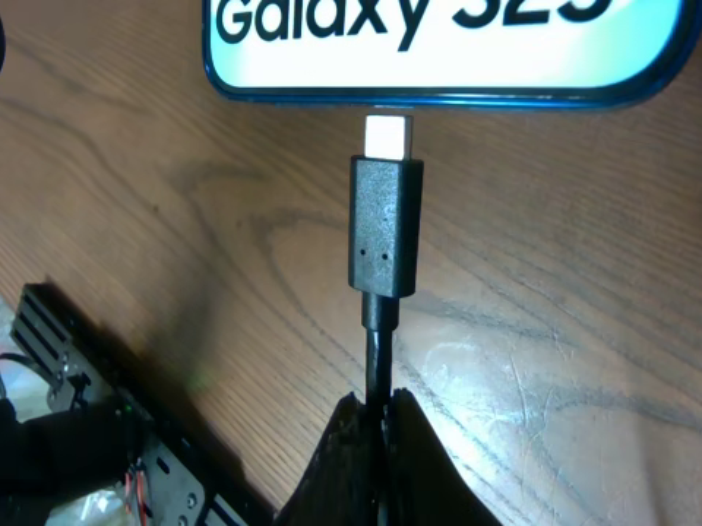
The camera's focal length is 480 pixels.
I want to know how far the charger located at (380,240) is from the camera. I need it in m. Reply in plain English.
The estimated depth of the charger located at (380,240) from the camera is 0.079 metres.
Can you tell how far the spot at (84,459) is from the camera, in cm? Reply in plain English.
The estimated depth of the spot at (84,459) from the camera is 32.4 centimetres.
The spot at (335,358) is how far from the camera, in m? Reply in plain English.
Along the camera's viewing axis, the spot at (335,358) is 0.301 metres out.
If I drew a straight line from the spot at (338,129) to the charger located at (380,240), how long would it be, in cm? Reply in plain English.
From the spot at (338,129) to the charger located at (380,240) it is 23.9 centimetres.
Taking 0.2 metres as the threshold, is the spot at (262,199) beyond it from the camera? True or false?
true
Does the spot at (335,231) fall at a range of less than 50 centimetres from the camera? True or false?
true
